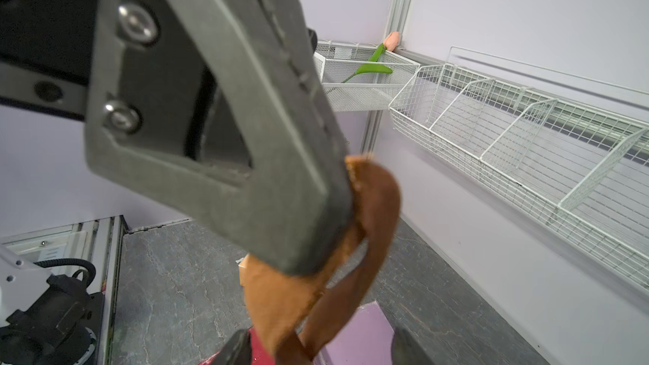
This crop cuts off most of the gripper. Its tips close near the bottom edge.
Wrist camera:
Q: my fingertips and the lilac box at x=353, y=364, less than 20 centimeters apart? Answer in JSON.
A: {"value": false}
